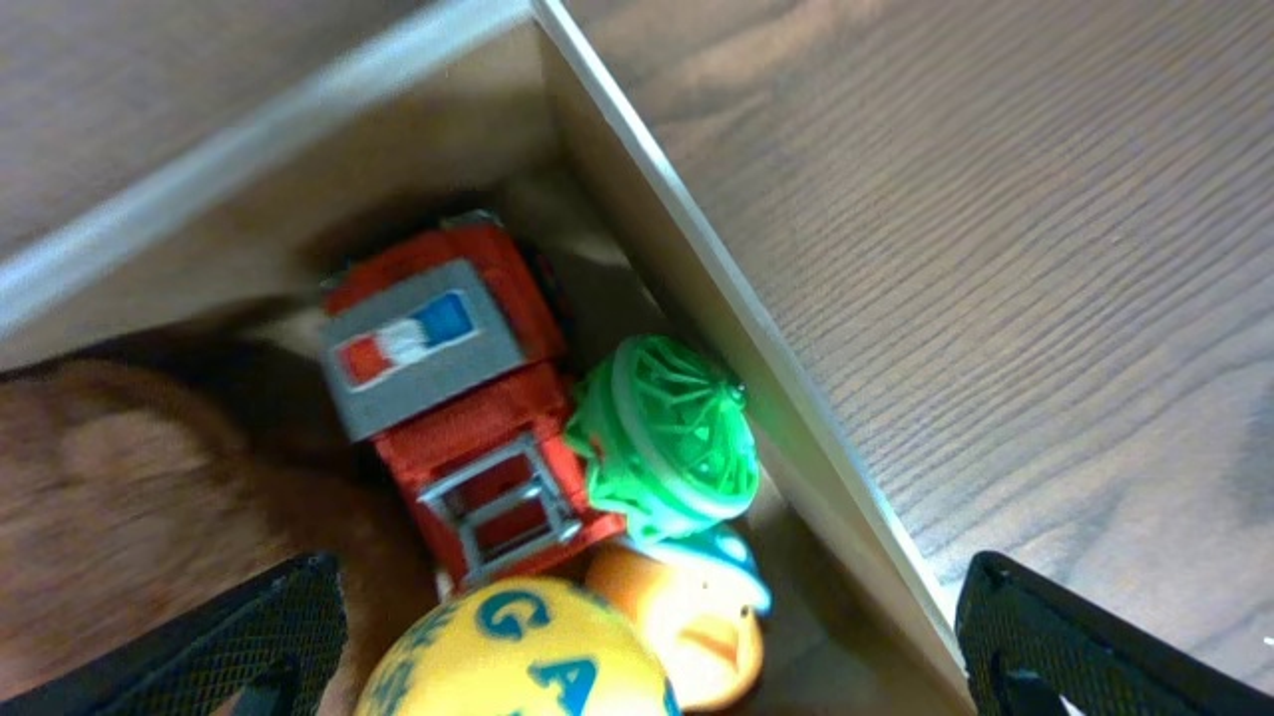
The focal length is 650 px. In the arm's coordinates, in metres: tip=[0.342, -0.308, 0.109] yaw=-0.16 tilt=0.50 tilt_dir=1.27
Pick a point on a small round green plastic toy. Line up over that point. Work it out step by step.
Small round green plastic toy: at (657, 430)
Spot straight below the gripper: (620, 517)
Error right in the picture ≈ 0.008 m
Error up in the picture ≈ 0.020 m
Picture right, in the arm's axes = (cos(yaw), sin(yaw)) = (cos(-0.16), sin(-0.16)) = (0.987, -0.159)
Picture up, in the arm's axes = (-sin(yaw), cos(yaw)) = (0.159, 0.987)
Move = error right · picture right + error up · picture up = 0.008 · (0.987, -0.159) + 0.020 · (0.159, 0.987) = (0.011, 0.018) m
Target = tip + move = (0.342, -0.308) + (0.011, 0.018) = (0.353, -0.290) m
Distance to move = √(0.011² + 0.018²) = 0.021 m
Already lined up (within 0.02 m)? 0.021 ≥ 0.02, so no
